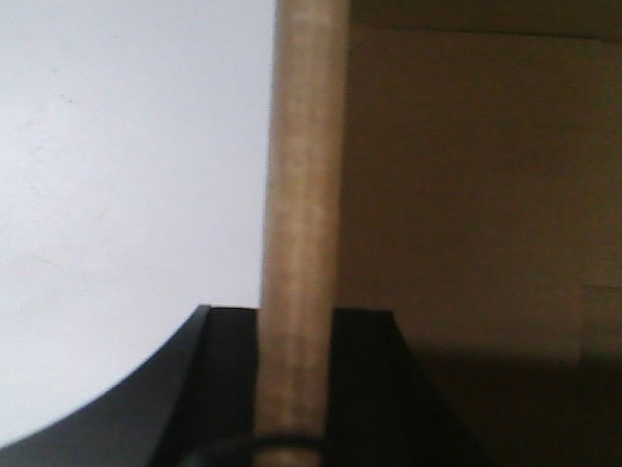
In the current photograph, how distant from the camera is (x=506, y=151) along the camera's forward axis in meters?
0.319

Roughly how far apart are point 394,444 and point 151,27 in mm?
355

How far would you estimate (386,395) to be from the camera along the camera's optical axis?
8.7cm

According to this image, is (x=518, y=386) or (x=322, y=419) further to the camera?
(x=518, y=386)

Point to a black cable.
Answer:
(209, 465)

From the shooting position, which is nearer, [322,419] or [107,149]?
[322,419]

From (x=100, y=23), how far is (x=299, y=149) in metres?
0.343

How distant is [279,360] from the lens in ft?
0.261

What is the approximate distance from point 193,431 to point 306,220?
0.031 m

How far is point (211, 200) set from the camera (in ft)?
1.195

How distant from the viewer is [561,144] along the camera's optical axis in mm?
323

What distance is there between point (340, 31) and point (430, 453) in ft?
0.184

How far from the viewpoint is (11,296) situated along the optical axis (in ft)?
1.141

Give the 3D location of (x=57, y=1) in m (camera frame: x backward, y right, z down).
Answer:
(-0.370, -0.161, -0.147)

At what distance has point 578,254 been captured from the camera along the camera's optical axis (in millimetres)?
319

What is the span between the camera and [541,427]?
298 millimetres

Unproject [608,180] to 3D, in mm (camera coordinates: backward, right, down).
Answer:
(-323, 156, -28)

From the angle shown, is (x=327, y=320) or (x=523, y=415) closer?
(x=327, y=320)
